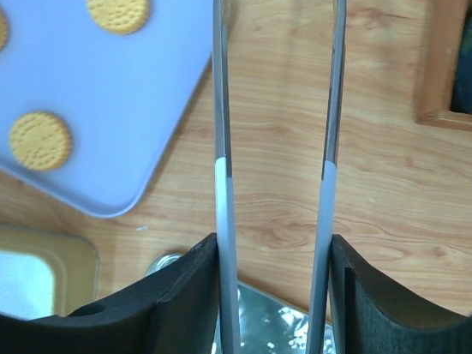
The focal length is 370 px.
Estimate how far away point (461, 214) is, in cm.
31.7
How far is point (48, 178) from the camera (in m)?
0.311
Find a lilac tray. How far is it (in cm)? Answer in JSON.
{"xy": [116, 81], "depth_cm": 30.4}
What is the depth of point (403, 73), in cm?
30.6
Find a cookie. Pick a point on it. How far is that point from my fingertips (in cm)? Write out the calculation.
Where the fingertips would meet: at (275, 241), depth: about 14.9 cm
Cookie: at (40, 137), depth: about 30.0 cm
Ahead = object depth - fingertip depth = 30.0 - 14.9 = 15.1 cm
Right of the fingertips: about -19.9 cm
Down from the fingertips: about -6.5 cm
Distance = sqrt(ahead^2 + right^2 + down^2) = sqrt(15.1^2 + (-19.9)^2 + (-6.5)^2) = 25.8 cm
